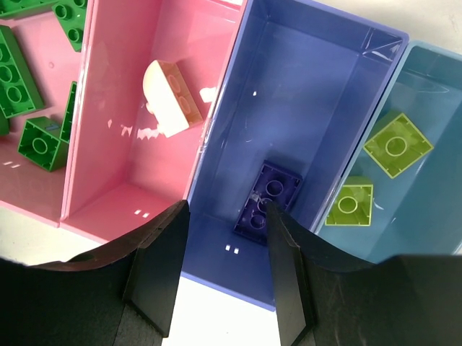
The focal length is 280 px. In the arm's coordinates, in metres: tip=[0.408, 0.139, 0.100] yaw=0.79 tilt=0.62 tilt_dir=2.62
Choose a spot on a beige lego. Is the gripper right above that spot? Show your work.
Beige lego: at (172, 97)
Going straight down, the gripper lands at: (248, 168)
Error right in the picture ~ -0.045 m
Error up in the picture ~ 0.055 m
Picture right, in the arm's axes = (cos(yaw), sin(yaw)) = (cos(0.79), sin(0.79)) = (0.704, 0.710)
Picture up, in the arm's axes = (-sin(yaw), cos(yaw)) = (-0.710, 0.704)
Move = error right * picture right + error up * picture up = -0.045 * (0.704, 0.710) + 0.055 * (-0.710, 0.704) = (-0.071, 0.007) m
New position = tip + move = (0.408, 0.139) + (-0.071, 0.007) = (0.337, 0.146) m
Distance to move = sqrt((-0.071)**2 + 0.007**2) = 0.071 m
Lined up (within 0.02 m)? 0.071 >= 0.02, so no
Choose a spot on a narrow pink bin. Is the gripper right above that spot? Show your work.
Narrow pink bin: at (138, 195)
Going straight down, the gripper lands at: (248, 168)
Error right in the picture ~ -0.091 m
Error up in the picture ~ -0.026 m
Picture right, in the arm's axes = (cos(yaw), sin(yaw)) = (cos(0.79), sin(0.79)) = (0.704, 0.710)
Picture up, in the arm's axes = (-sin(yaw), cos(yaw)) = (-0.710, 0.704)
Move = error right * picture right + error up * picture up = -0.091 * (0.704, 0.710) + (-0.026) * (-0.710, 0.704) = (-0.046, -0.083) m
New position = tip + move = (0.408, 0.139) + (-0.046, -0.083) = (0.362, 0.056) m
Distance to move = sqrt((-0.046)**2 + (-0.083)**2) = 0.095 m
Lined up (within 0.02 m)? 0.095 >= 0.02, so no
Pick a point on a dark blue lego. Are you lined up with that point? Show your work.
Dark blue lego: at (278, 184)
Going straight down, the gripper lands at: (248, 168)
Error right in the picture ~ 0.024 m
Error up in the picture ~ -0.009 m
Picture right, in the arm's axes = (cos(yaw), sin(yaw)) = (cos(0.79), sin(0.79)) = (0.704, 0.710)
Picture up, in the arm's axes = (-sin(yaw), cos(yaw)) = (-0.710, 0.704)
Move = error right * picture right + error up * picture up = 0.024 * (0.704, 0.710) + (-0.009) * (-0.710, 0.704) = (0.023, 0.011) m
New position = tip + move = (0.408, 0.139) + (0.023, 0.011) = (0.431, 0.150) m
Distance to move = sqrt(0.023**2 + 0.011**2) = 0.025 m
Lined up (within 0.02 m)? 0.025 >= 0.02, so no
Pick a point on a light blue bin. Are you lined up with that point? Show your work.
Light blue bin: at (433, 209)
Going straight down, the gripper lands at: (248, 168)
Error right in the picture ~ 0.123 m
Error up in the picture ~ -0.012 m
Picture right, in the arm's axes = (cos(yaw), sin(yaw)) = (cos(0.79), sin(0.79)) = (0.704, 0.710)
Picture up, in the arm's axes = (-sin(yaw), cos(yaw)) = (-0.710, 0.704)
Move = error right * picture right + error up * picture up = 0.123 * (0.704, 0.710) + (-0.012) * (-0.710, 0.704) = (0.095, 0.079) m
New position = tip + move = (0.408, 0.139) + (0.095, 0.079) = (0.503, 0.218) m
Distance to move = sqrt(0.095**2 + 0.079**2) = 0.124 m
Lined up (within 0.02 m)? 0.124 >= 0.02, so no
